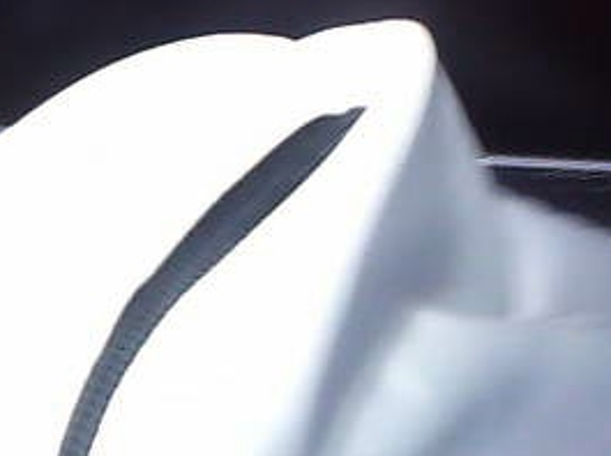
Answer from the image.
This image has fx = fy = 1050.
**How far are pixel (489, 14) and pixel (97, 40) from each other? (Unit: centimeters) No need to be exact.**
I'd say 15 cm.

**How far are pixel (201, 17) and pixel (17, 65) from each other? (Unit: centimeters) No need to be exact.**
I'd say 11 cm.

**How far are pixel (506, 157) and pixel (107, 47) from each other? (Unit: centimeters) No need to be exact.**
I'd say 15 cm.

